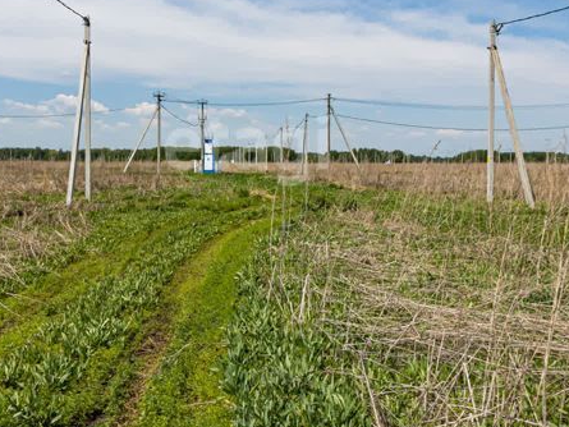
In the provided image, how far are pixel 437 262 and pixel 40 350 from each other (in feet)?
17.2

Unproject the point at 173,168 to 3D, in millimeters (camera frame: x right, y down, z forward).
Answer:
(-7528, -3099, 37220)

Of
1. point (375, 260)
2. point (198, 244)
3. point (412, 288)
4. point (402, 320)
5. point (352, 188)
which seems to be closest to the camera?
point (402, 320)

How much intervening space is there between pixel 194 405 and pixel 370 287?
2.91 metres

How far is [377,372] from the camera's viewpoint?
4660mm

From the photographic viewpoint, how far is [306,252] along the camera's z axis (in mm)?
8590

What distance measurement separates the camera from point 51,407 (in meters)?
4.10

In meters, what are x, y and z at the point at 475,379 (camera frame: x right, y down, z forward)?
(1.39, 1.20, 4.44)

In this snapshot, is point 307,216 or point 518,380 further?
point 307,216

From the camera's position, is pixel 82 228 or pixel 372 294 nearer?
pixel 372 294

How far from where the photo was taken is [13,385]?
452 centimetres

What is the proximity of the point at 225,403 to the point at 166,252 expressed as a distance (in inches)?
203

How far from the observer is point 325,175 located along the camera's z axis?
24.7m

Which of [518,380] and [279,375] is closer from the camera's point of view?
[518,380]

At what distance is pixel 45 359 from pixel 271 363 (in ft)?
6.31

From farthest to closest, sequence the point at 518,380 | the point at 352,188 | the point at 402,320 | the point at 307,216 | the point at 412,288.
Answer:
the point at 352,188 → the point at 307,216 → the point at 412,288 → the point at 402,320 → the point at 518,380

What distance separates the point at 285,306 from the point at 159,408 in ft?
7.34

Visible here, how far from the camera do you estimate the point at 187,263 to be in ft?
28.3

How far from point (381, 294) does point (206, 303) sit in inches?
78.8

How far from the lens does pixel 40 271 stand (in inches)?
311

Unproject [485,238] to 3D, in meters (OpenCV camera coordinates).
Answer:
(3.35, 0.38, 9.88)

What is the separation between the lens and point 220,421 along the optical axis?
13.4 feet

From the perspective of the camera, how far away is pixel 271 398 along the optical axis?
420 centimetres
